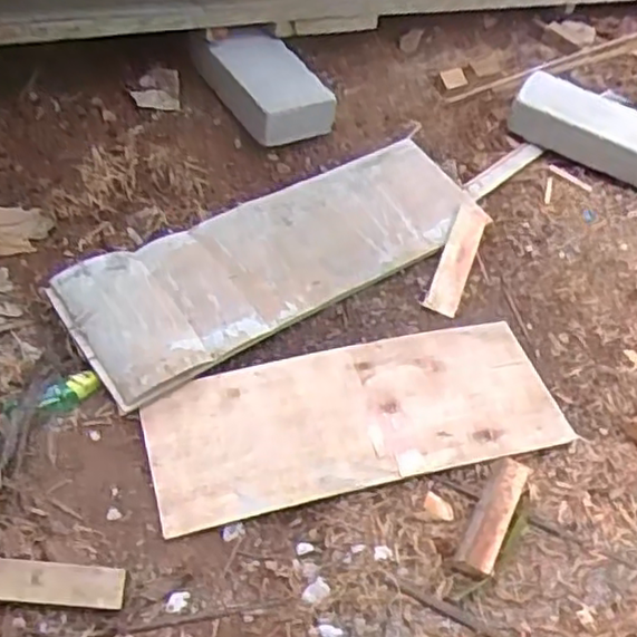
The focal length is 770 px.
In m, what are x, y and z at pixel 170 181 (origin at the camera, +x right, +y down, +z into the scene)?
(-0.318, -0.294, 1.669)

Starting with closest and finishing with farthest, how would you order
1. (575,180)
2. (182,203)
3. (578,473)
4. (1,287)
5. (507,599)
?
(507,599) → (578,473) → (1,287) → (182,203) → (575,180)

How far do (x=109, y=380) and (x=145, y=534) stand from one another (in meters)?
0.279

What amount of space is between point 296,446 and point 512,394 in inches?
15.96

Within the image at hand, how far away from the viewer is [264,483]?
1219 millimetres

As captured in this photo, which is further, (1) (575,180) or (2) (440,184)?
(1) (575,180)

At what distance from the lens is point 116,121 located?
1718 mm

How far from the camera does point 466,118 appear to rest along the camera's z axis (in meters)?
1.943

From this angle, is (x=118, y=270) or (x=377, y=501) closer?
(x=377, y=501)

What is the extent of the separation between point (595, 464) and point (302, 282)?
24.22 inches

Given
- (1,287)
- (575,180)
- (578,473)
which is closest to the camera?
(578,473)

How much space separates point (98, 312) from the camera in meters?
1.347

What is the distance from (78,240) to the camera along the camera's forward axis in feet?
5.182

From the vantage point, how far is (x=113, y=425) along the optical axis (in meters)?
1.292

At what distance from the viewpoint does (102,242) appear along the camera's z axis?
62.70 inches

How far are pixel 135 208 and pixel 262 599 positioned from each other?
0.871m

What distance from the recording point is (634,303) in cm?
158.1

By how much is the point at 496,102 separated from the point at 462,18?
269mm

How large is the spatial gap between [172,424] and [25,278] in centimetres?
45.7

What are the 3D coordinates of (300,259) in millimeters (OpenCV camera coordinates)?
(-35, -114, 1503)

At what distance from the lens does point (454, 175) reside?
70.51 inches

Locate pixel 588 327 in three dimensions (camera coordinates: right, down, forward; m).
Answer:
(0.536, 0.018, 1.527)
